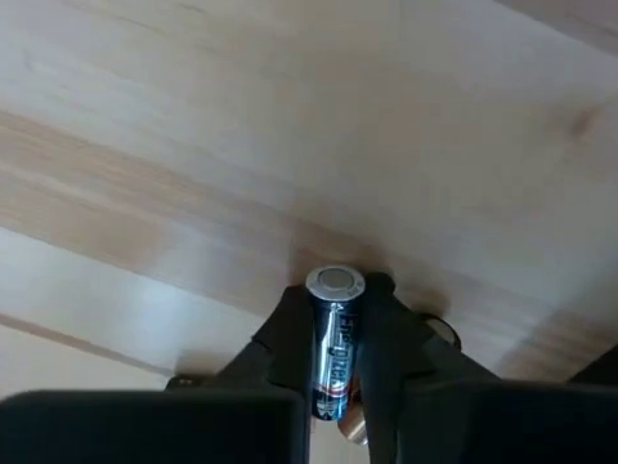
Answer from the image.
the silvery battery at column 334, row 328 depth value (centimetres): 9
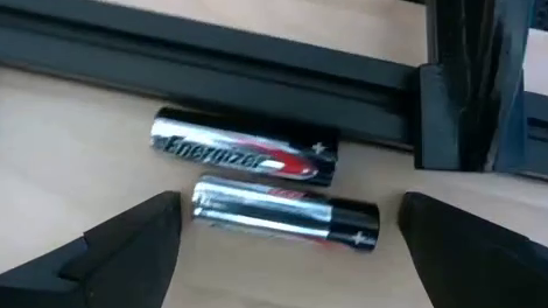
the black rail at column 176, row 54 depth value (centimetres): 9
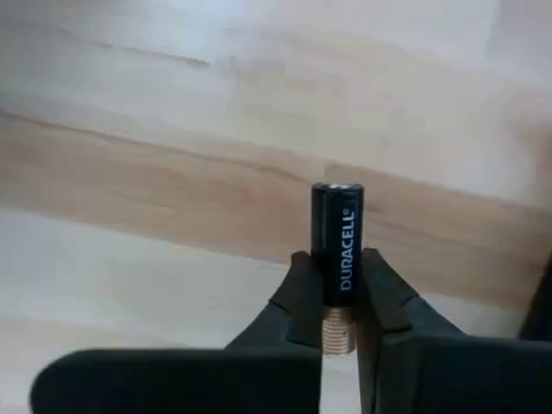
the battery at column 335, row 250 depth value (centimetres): 9
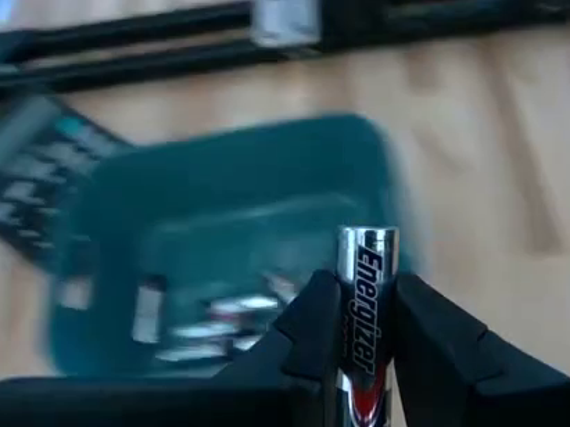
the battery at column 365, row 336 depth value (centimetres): 9
